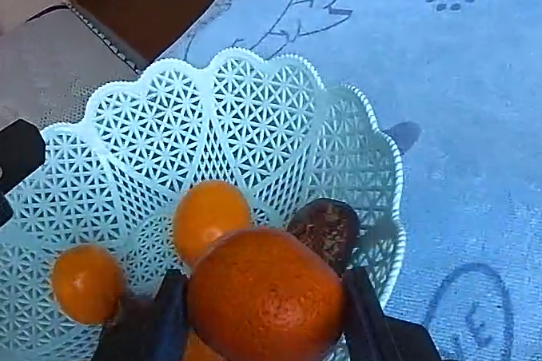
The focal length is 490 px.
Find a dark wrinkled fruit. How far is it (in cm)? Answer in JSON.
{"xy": [324, 226], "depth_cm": 19.6}
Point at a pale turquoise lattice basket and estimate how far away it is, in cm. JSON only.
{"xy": [249, 121], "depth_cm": 27.3}
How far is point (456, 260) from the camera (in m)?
0.201
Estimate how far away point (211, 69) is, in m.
0.274
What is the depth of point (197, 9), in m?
2.519
